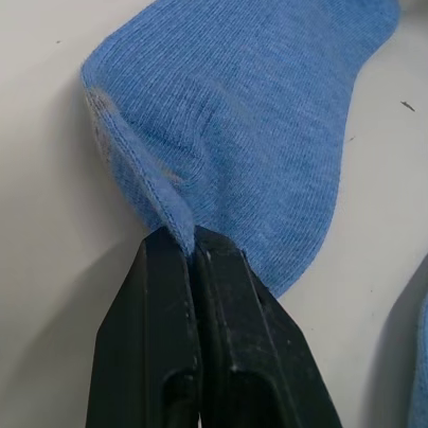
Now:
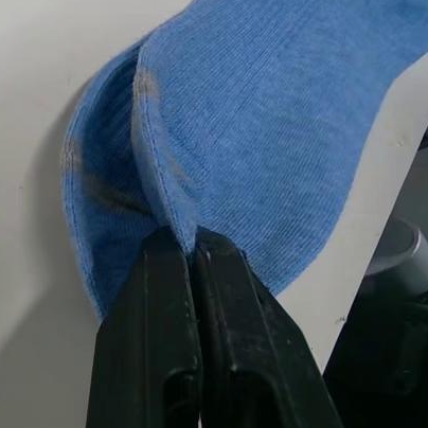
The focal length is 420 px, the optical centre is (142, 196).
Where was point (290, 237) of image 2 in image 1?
moved
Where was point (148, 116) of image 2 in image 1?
moved
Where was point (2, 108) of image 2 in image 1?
hidden
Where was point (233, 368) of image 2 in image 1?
on the gripper
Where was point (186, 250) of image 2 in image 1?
on the gripper
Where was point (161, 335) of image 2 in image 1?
on the gripper
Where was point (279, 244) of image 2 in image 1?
moved
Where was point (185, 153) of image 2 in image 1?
moved
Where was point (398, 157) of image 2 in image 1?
out of view
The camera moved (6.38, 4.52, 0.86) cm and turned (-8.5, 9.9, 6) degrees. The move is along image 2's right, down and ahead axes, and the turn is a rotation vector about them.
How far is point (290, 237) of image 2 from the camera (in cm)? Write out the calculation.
Match in image 1: it moved, so can't triangulate
Depth ≈ 11.9 cm
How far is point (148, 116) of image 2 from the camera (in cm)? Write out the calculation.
Match in image 1: it moved, so can't triangulate
Depth ≈ 9.9 cm
